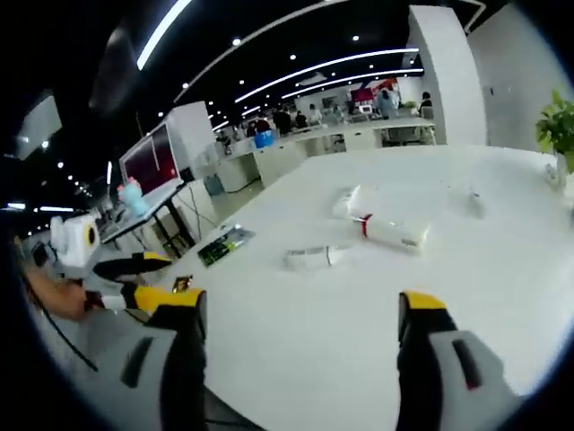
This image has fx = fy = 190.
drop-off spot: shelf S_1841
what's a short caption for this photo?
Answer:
gripper over a white office table
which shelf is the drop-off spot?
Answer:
shelf S_1841
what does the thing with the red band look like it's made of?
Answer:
plastic, by the look of it
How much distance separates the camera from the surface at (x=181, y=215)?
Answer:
1.76 m
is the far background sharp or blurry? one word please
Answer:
blurry
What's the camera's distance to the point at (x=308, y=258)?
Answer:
0.32 m
